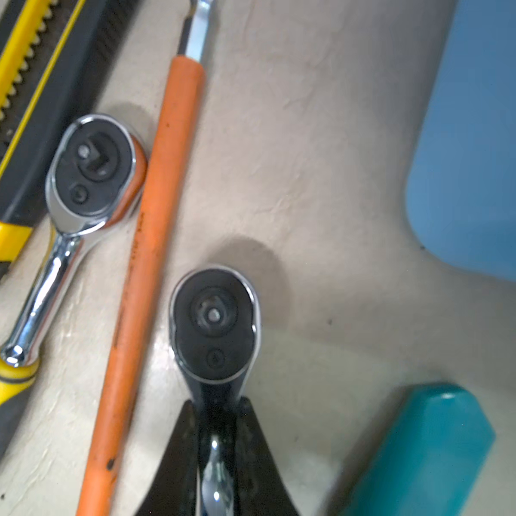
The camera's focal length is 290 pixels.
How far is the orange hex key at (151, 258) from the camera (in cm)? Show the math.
Physical span ≈ 1.1 cm
Edge pixels: (130, 254), (165, 262)
Span in the image = √((165 - 130)² + (262 - 254)²) = 36 px
Distance = focal length × physical span / span in the image = 290 × 1.1 / 36 = 8.9 cm
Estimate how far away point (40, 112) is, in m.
0.09
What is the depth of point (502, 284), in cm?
8.5
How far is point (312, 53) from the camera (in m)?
0.09
